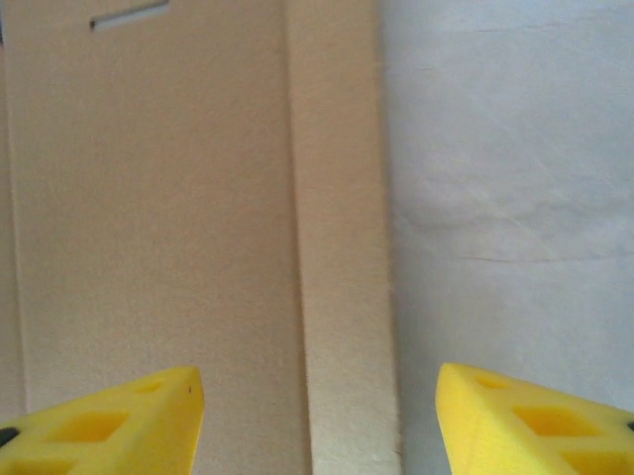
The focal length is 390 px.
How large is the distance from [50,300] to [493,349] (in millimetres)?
188

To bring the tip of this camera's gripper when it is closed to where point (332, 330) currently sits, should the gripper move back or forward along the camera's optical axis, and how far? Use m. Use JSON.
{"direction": "forward", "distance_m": 0.050}

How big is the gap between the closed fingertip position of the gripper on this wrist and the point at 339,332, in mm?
50

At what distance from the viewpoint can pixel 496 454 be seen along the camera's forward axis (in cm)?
6.5

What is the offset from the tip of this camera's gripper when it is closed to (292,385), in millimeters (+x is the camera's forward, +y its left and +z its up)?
(54, 9, -20)

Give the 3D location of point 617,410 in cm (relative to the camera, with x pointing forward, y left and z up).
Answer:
(6.7, -5.3, -3.0)

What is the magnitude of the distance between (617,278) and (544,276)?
20mm

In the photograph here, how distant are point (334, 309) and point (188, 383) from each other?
0.067 meters

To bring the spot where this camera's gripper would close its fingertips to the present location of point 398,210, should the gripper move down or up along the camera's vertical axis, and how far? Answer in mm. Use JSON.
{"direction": "up", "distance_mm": 45}

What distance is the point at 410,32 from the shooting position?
0.134 meters

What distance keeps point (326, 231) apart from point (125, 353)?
103 millimetres

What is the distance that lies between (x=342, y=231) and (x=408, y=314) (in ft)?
0.122

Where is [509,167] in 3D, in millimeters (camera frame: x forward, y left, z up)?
(126, -64, 23)

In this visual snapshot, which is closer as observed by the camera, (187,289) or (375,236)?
(375,236)

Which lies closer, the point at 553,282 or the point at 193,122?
the point at 553,282

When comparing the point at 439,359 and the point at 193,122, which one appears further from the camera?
the point at 193,122

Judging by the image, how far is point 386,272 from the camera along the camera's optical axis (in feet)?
0.450

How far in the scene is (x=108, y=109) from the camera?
0.167 m

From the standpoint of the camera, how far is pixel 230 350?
153 millimetres

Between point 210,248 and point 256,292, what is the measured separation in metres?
0.026

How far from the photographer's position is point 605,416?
0.066 meters

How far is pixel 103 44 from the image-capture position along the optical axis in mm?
168

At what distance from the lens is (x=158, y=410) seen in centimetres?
7.1

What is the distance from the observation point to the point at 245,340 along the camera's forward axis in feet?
0.498

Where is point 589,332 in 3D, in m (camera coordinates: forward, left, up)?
(0.121, -0.087, -0.029)
